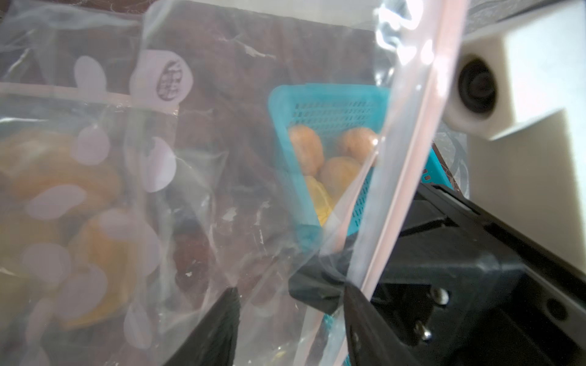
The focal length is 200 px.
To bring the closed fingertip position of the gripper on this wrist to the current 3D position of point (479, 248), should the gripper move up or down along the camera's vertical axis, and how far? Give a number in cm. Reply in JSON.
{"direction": "up", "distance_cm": 2.7}

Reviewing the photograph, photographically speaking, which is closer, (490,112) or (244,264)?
(490,112)

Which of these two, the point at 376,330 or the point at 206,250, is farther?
the point at 206,250

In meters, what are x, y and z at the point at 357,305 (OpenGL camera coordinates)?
(0.026, -0.045, -0.080)

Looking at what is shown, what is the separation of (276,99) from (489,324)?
231 millimetres

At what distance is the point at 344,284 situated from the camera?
3.62 inches

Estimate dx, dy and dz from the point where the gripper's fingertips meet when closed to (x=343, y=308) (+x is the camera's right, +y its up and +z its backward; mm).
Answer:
(24, -5, 0)

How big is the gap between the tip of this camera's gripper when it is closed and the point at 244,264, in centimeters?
18.0

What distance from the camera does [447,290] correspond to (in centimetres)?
8.0

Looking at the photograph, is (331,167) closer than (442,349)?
No

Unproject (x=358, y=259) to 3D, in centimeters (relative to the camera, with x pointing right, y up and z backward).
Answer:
(2.9, -3.1, -8.8)

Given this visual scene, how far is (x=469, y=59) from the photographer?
6.5 cm

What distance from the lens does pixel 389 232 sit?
7.8 centimetres

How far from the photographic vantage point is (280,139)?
0.217 meters

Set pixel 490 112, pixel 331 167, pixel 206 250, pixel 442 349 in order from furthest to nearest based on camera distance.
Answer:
pixel 331 167
pixel 206 250
pixel 442 349
pixel 490 112

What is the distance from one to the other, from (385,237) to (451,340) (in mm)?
52

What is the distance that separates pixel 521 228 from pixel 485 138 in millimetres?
49

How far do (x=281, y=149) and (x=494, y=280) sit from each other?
0.579 ft

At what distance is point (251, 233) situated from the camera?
0.275 m

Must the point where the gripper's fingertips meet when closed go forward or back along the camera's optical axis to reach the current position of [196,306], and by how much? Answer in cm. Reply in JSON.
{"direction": "forward", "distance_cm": 12.9}

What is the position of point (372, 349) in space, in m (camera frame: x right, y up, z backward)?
(0.026, -0.050, -0.065)

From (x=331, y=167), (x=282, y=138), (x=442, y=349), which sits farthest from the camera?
(x=331, y=167)

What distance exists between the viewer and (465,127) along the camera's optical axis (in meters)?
0.075

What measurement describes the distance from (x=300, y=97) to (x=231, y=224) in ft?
0.588

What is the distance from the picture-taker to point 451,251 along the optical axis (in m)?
0.080

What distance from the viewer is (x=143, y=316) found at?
0.670 ft

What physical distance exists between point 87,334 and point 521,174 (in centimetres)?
32.0
